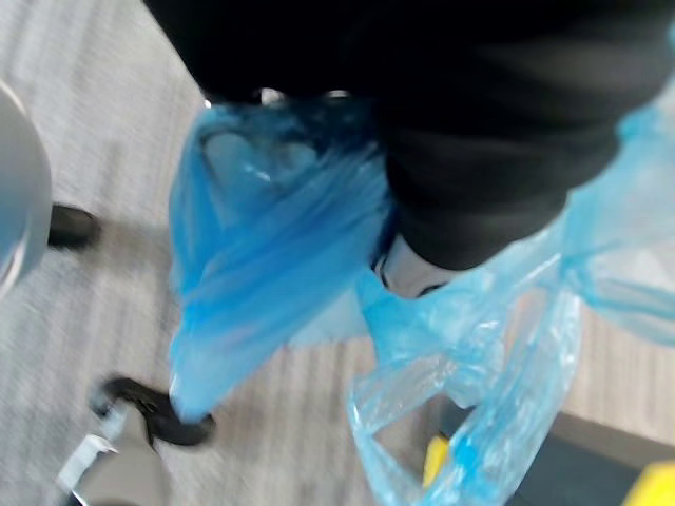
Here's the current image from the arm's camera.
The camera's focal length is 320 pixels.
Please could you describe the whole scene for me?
Dark gripper parts fill the top of the view, with crinkled, see-through blue plastic hanging around them. Below is a grey, streaky floor with what look like black casters on the left. A dark object with yellow parts sits at the lower right, and the picture is somewhat blurred.
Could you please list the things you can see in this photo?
There are blue plastic bags, black gripper parts, a grey streaked floor, chair-like legs with black casters, and a dark object with yellow parts.
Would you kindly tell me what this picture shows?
It shows a blurry, close-up view of a black gripper with thin blue plastic hanging by it, above a grey floor.
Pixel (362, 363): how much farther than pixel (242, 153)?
Looks like 22.9 inches.
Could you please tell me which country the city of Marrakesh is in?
Morocco
